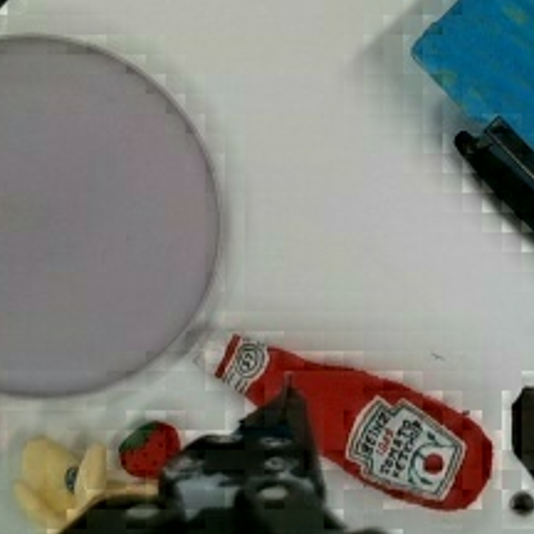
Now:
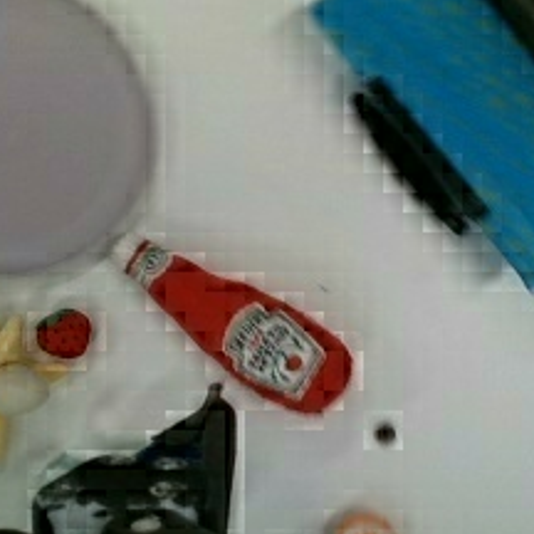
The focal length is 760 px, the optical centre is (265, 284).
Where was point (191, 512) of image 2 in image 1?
on the gripper
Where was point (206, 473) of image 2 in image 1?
on the gripper
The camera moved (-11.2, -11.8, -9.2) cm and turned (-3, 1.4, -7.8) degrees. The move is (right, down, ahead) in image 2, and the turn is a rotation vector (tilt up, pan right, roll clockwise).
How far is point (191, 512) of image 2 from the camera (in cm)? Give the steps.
Same point in image 1: it moves with the camera, so can't triangulate
Depth by eye ≈ 10.8 cm
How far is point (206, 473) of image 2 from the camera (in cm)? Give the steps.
Same point in image 1: it moves with the camera, so can't triangulate
Depth by eye ≈ 12.0 cm
